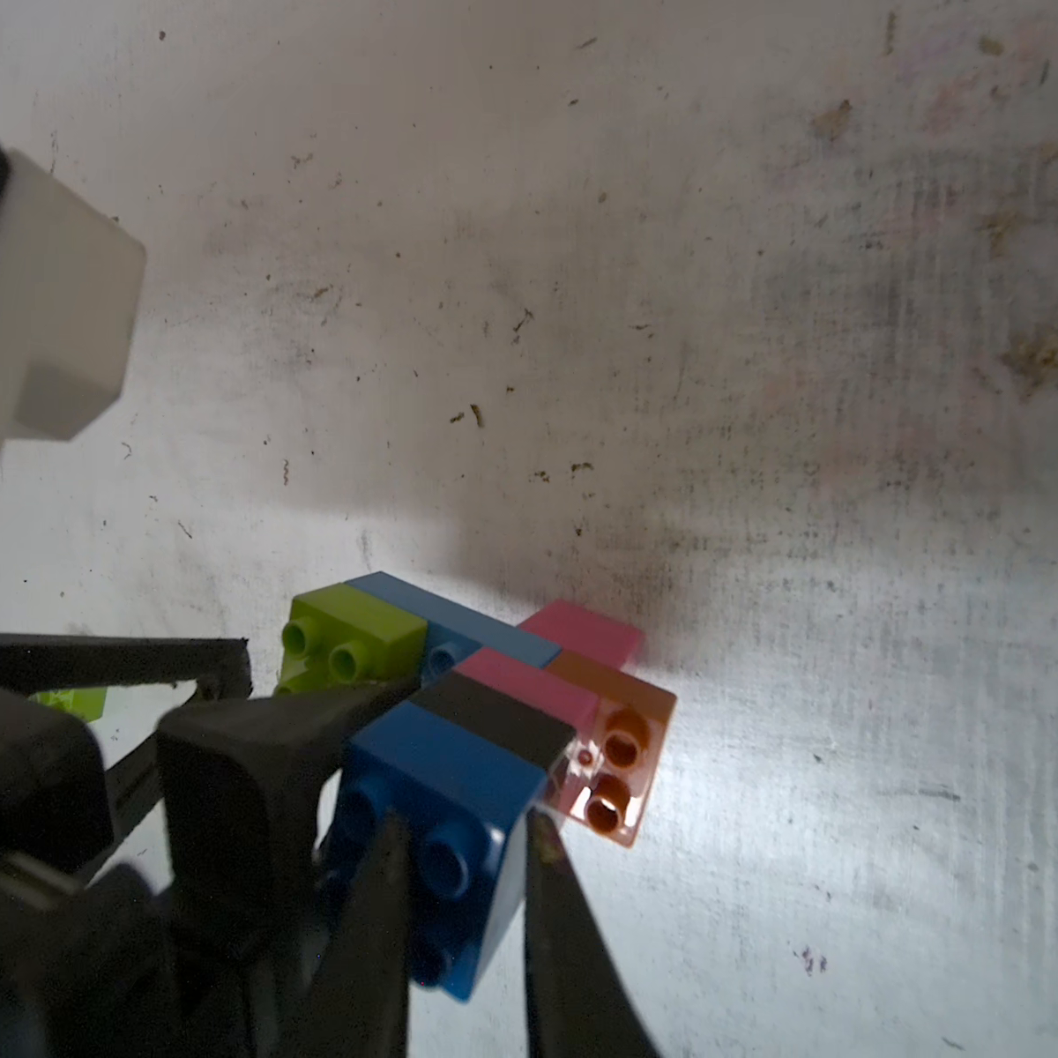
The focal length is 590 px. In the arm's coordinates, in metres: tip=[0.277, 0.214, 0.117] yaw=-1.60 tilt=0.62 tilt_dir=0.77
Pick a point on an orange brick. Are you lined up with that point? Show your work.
Orange brick: at (615, 752)
Going straight down, the gripper lands at: (471, 854)
Offset right in the picture ~ 0.008 m
Offset up in the picture ~ -0.005 m, after correcting for the viewing angle (in raw pixels, the point is above the landing spot)
Picture right, in the arm's axes = (cos(yaw), sin(yaw)) = (cos(-1.60), sin(-1.60)) = (-0.029, -1.000)
Picture up, in the arm's axes = (-sin(yaw), cos(yaw)) = (1.000, -0.029)
Move = offset right * picture right + offset up * picture up = 0.008 * (-0.029, -1.000) + (-0.005) * (1.000, -0.029) = (-0.005, -0.008) m
Goal = tip + move = (0.277, 0.214) + (-0.005, -0.008) = (0.272, 0.206) m
Length of the move = sqrt((-0.005)**2 + (-0.008)**2) = 0.009 m
Lined up (within 0.02 m)? 0.009 < 0.02, so yes
